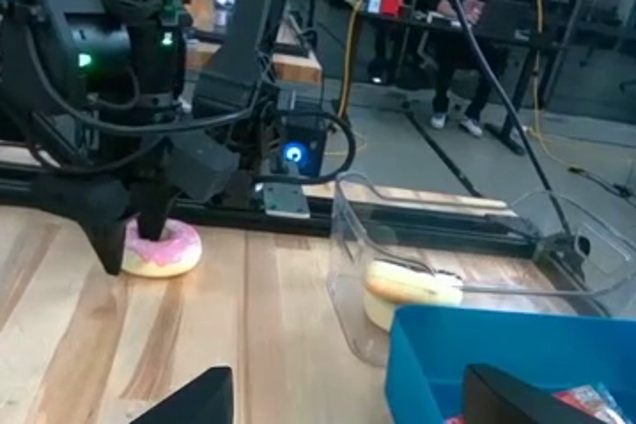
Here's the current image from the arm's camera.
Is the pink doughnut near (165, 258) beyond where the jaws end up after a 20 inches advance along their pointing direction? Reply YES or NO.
NO
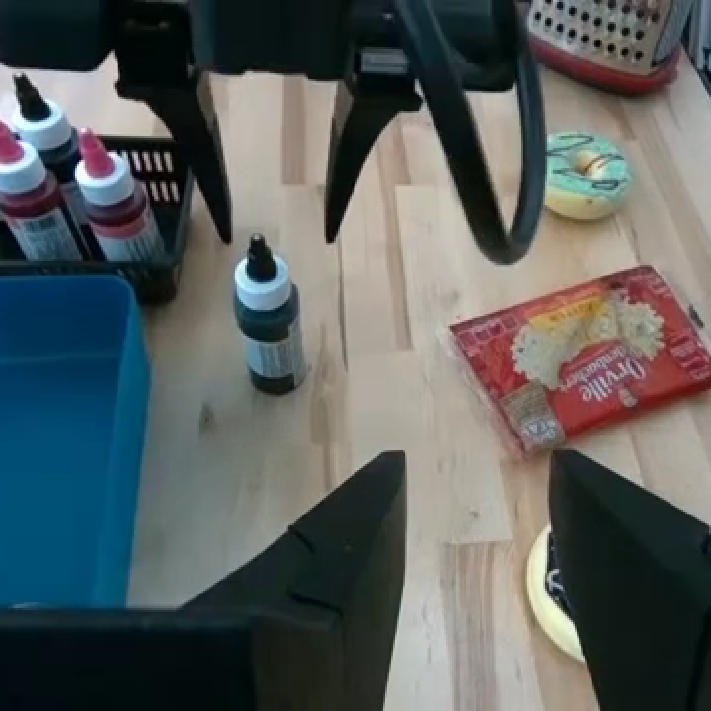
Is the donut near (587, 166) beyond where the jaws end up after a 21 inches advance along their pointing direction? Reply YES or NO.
NO
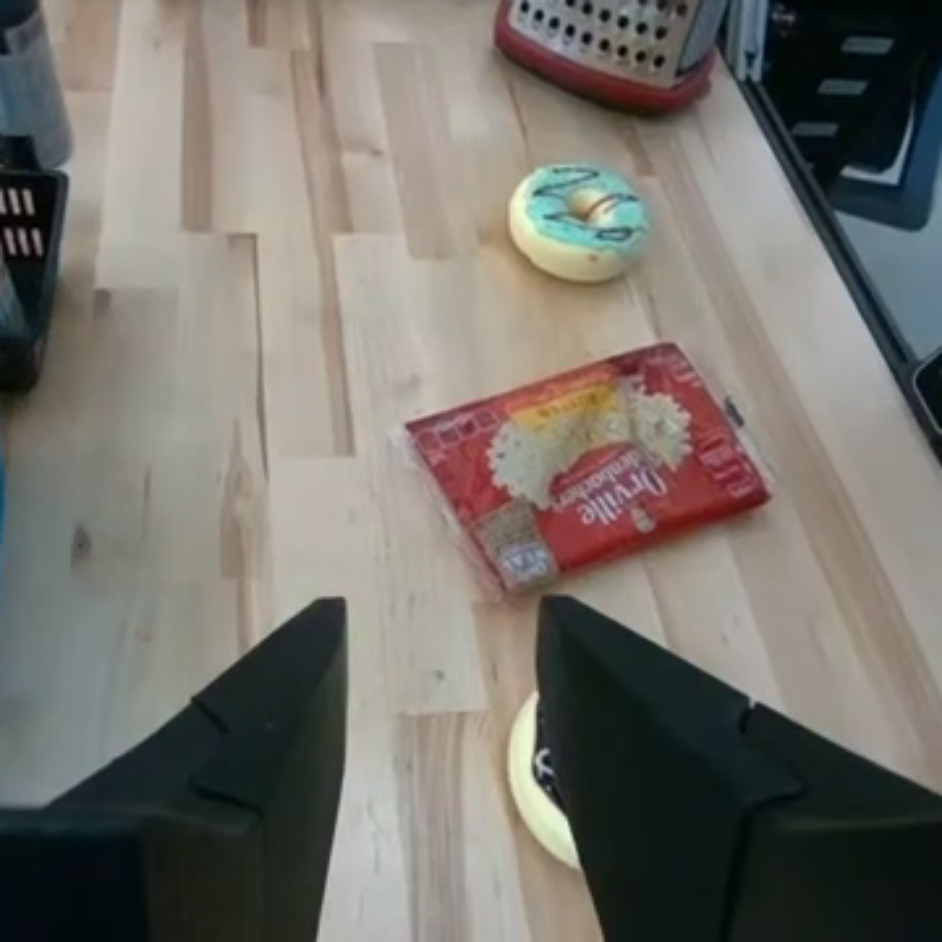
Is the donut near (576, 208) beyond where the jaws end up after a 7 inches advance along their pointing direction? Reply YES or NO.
YES
